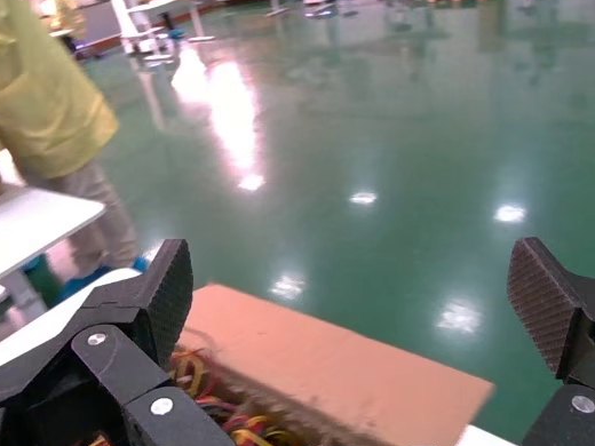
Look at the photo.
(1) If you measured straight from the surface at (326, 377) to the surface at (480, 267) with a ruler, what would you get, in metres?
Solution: 1.511 metres
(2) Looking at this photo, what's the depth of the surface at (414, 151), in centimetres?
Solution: 271.3 centimetres
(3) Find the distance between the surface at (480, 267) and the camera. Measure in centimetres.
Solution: 182.4 centimetres
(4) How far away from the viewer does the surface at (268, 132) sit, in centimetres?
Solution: 331.7 centimetres
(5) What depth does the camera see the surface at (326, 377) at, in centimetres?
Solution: 46.0 centimetres
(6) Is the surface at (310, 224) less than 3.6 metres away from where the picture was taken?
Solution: Yes
